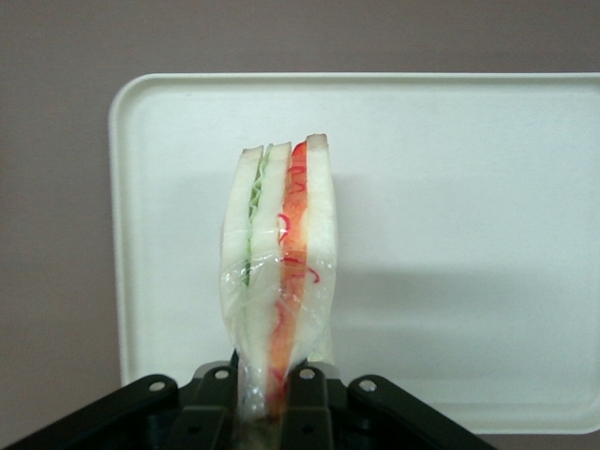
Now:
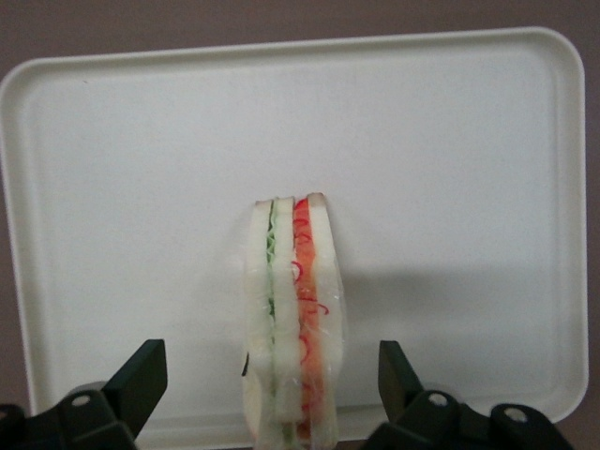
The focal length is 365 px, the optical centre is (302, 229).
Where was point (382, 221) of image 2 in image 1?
[447, 240]
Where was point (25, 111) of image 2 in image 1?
[134, 118]
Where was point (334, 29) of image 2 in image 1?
[419, 61]
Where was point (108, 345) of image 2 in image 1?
[192, 333]
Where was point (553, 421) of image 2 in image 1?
[589, 431]
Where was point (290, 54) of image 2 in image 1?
[377, 82]
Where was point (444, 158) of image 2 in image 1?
[509, 187]
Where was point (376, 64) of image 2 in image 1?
[455, 96]
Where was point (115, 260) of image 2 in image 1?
[204, 257]
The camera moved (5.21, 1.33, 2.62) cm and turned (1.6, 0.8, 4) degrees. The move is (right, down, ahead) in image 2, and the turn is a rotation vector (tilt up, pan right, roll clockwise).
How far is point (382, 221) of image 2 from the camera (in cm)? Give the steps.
In image 1: (447, 240)
Lens distortion: small
Without the rotation = (447, 240) rotated by (-1.6, -0.8, -4) degrees = (442, 240)
Shift in x = 442 - 382 = 60 px
Pixels from centre = 442 - 302 = 140 px
Depth = (focal length * move right - pixels from centre * move ahead) / shift = (365 * 5.21 - 140 * 2.62) / 60 = (1901.65 - 366.8) / 60 = 1534.85 / 60 = 25.6 cm
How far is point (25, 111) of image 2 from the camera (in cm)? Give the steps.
In image 1: (134, 118)
Lens distortion: small
Without the rotation = (134, 118) rotated by (-1.6, -0.8, -4) degrees = (122, 140)
Shift in x = 122 - 25 = 97 px
Pixels from centre = 122 - 302 = -180 px
Depth = (focal length * move right - pixels from centre * move ahead) / shift = (365 * 5.21 - (-180) * 2.62) / 97 = (1901.65 - (-471.6)) / 97 = 2373.25 / 97 = 24.5 cm
